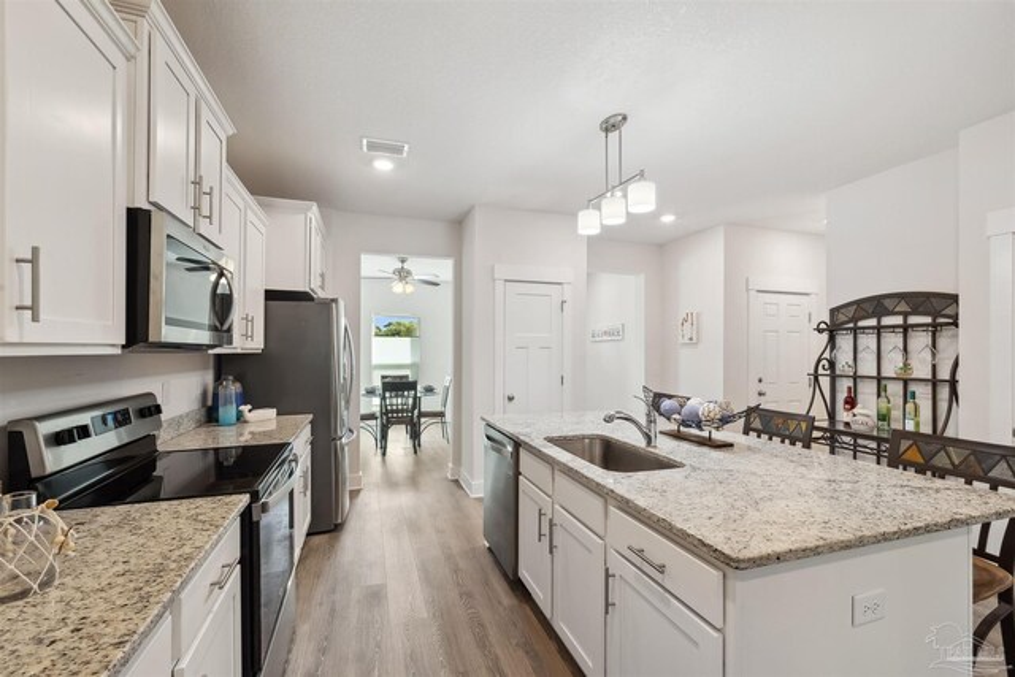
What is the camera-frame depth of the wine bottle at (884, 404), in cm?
315.4
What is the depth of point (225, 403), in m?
2.594
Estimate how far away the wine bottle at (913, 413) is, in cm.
298.6
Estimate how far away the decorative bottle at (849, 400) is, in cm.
345.5
